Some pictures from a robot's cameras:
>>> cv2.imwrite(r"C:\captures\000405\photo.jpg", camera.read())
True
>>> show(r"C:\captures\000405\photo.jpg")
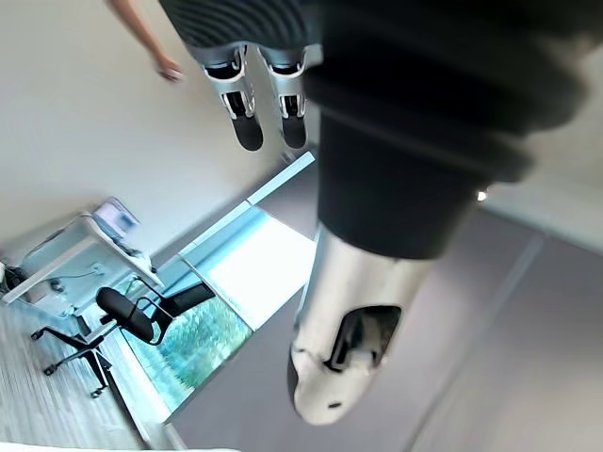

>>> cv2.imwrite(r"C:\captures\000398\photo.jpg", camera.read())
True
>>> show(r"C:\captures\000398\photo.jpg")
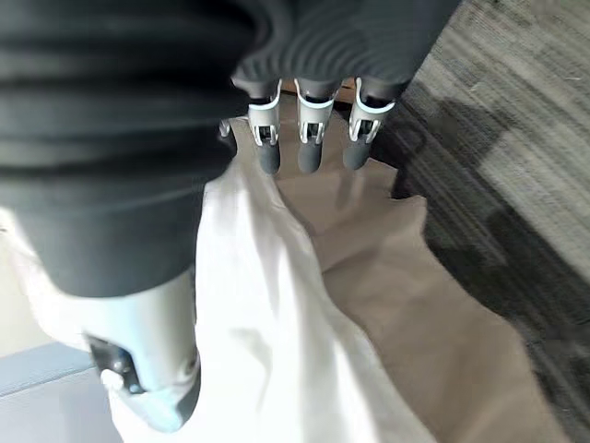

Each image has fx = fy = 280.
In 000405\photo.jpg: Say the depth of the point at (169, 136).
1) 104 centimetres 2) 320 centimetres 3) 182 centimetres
3
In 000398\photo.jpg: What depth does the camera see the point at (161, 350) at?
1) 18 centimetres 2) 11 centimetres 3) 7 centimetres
3
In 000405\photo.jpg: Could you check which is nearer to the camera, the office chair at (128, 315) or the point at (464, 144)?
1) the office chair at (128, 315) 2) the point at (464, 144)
2
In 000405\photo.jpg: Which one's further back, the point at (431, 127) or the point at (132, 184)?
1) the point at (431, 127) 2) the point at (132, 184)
2
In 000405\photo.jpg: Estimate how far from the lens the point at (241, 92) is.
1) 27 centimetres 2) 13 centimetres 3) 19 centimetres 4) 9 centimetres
2
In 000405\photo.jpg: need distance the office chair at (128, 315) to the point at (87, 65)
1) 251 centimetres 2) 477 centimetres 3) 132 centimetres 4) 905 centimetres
3
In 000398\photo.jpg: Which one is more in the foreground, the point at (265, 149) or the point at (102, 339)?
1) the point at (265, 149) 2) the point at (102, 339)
2
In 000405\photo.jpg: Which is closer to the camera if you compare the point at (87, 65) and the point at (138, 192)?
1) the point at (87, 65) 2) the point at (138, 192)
1
